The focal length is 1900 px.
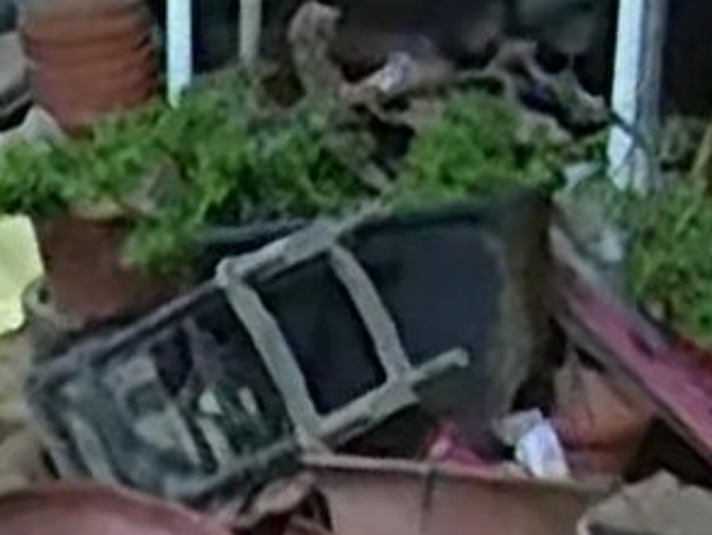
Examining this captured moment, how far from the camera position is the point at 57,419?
93.0 cm

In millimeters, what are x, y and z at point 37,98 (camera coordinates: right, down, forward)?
(-287, -152, 1710)

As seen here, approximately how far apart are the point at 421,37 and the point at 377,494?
53.91 inches

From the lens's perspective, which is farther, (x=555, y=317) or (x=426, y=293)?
(x=555, y=317)

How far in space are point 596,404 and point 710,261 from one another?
10.3 cm

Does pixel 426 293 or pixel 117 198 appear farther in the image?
pixel 117 198

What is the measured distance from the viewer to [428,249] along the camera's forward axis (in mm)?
932

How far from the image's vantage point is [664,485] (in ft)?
3.455

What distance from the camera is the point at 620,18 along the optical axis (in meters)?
1.279

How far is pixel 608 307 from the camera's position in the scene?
111.9 centimetres

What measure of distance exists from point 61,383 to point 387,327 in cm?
16.2

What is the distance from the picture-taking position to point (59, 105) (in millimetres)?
1705

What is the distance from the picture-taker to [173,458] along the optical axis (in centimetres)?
98.7

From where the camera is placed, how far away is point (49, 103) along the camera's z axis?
171.5cm

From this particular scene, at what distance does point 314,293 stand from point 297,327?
18 millimetres

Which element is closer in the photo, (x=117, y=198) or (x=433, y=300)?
(x=433, y=300)

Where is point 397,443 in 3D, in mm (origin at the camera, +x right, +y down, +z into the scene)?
(21, 90, 981)

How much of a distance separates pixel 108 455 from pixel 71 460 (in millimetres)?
18

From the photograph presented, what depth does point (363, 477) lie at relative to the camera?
0.815m

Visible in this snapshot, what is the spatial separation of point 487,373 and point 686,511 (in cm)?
15.1

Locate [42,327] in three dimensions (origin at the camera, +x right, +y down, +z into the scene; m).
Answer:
(-0.191, 0.036, 1.161)
